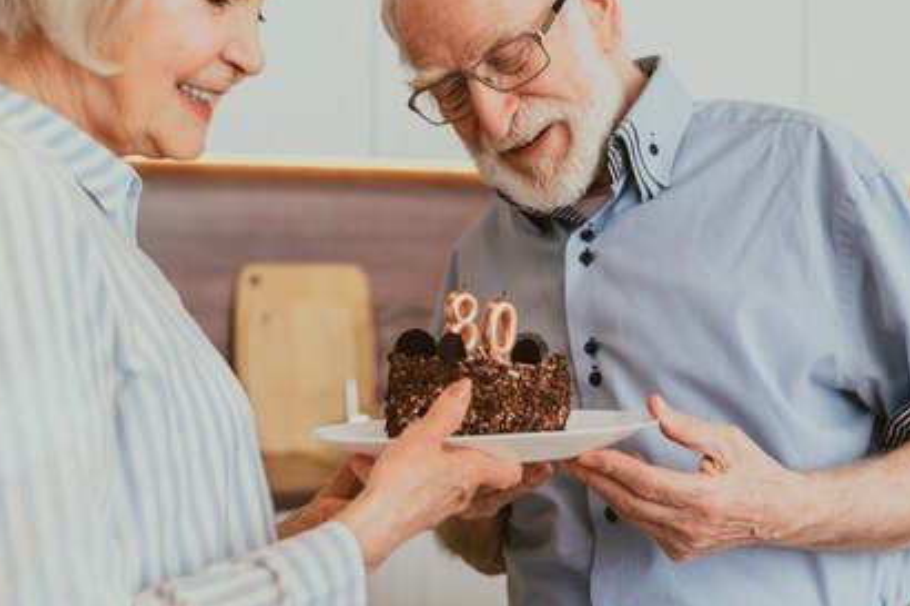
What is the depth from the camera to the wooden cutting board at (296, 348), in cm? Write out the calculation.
Edge pixels: (306, 261), (308, 456)
True size across the line of sight ≈ 36.9 cm
Apparent size = √((308 − 306)² + (456 − 261)²) = 195 px
Focal length ≈ 1540 px
Distance = focal length × true size / apparent size = 1540 × 36.9 / 195 = 291.4 cm
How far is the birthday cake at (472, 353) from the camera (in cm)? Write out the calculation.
Edge pixels: (388, 363), (569, 363)
True size across the line of sight ≈ 15.7 cm
Apparent size = 569 − 388 = 181 px
Distance = focal length × true size / apparent size = 1540 × 15.7 / 181 = 133.6 cm
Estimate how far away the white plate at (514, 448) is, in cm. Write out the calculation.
Edge pixels: (312, 435), (652, 426)
True size across the line of sight ≈ 24.4 cm
Apparent size = √((652 − 312)² + (435 − 426)²) = 340 px
Distance = focal length × true size / apparent size = 1540 × 24.4 / 340 = 110.5 cm
